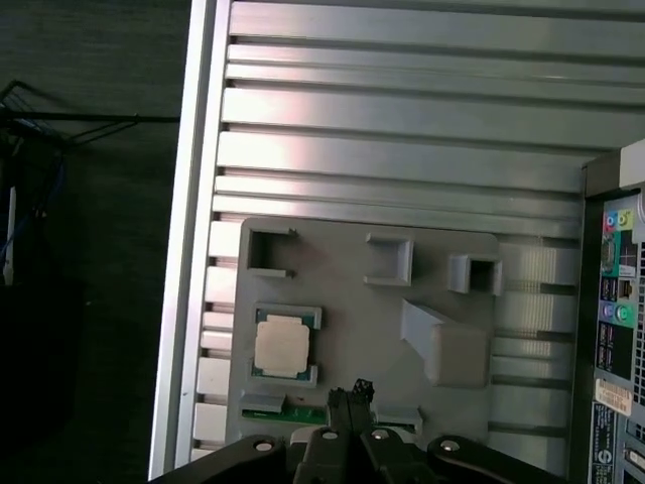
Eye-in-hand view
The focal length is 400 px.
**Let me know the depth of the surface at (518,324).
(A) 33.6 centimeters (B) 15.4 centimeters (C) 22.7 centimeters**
A

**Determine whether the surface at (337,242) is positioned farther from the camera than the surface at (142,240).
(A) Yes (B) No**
B

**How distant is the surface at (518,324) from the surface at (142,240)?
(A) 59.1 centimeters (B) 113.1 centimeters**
B

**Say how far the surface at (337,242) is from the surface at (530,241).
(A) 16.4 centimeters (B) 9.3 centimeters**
A

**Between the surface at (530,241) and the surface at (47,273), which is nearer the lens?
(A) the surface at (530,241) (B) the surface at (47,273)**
A

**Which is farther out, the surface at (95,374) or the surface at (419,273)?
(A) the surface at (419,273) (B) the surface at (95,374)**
B

